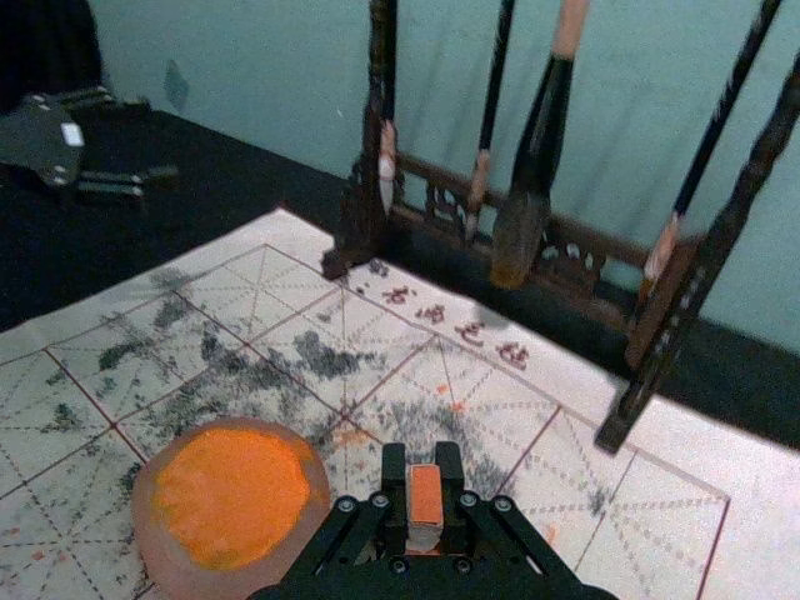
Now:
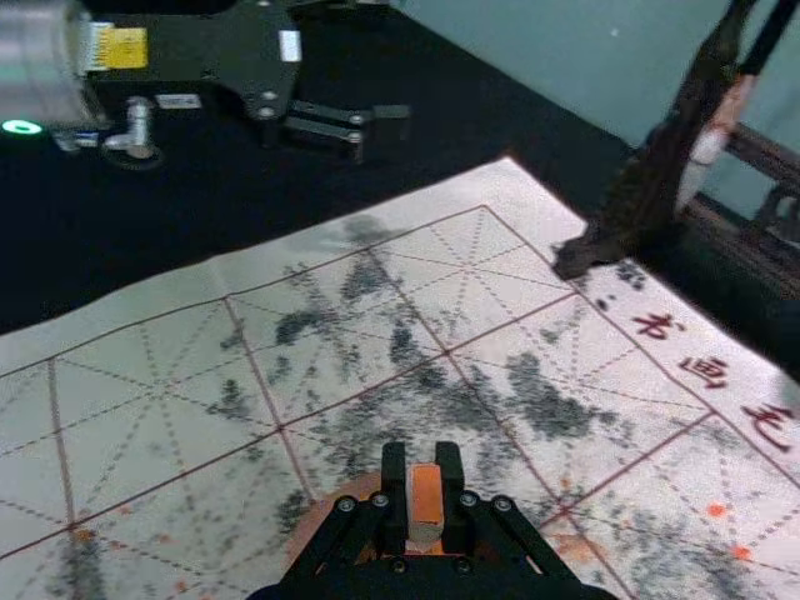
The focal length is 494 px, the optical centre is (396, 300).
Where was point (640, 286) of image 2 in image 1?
[385, 274]
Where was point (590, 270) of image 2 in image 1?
[349, 270]
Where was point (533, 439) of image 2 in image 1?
[318, 381]
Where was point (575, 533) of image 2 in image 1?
[354, 428]
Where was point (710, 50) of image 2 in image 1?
[369, 110]
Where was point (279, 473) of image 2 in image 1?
[117, 456]
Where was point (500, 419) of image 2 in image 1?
[293, 375]
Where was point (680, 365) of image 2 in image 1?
[416, 314]
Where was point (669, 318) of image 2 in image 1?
[406, 288]
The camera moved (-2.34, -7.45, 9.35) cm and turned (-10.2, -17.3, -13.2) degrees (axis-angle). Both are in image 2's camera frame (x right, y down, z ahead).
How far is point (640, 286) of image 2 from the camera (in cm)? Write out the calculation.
Match in image 1: (385, 274)
Lens distortion: small
Without the rotation = (385, 274) rotated by (10.2, 17.3, 13.2) degrees = (556, 197)
Parallax in y = 197 - 286 = -89 px
Pixels from centre = 197 - 300 = -103 px
Depth = (focal length × move down - pixels from centre × move ahead) / parallax = (494 × (-7.45) - (-103) × 9.35) / (-89) = (-3680.3 - (-963.05)) / (-89) = -2717.25 / (-89) = 30.5 cm
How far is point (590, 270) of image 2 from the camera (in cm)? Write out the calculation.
Match in image 1: (349, 270)
Lens distortion: small
Without the rotation = (349, 270) rotated by (10.2, 17.3, 13.2) degrees = (519, 186)
Parallax in y = 186 - 270 = -84 px
Pixels from centre = 186 - 300 = -114 px
Depth = (focal length × move down - pixels from centre × move ahead) / parallax = (494 × (-7.45) - (-114) × 9.35) / (-84) = (-3680.3 - (-1065.9)) / (-84) = -2614.4 / (-84) = 31.1 cm
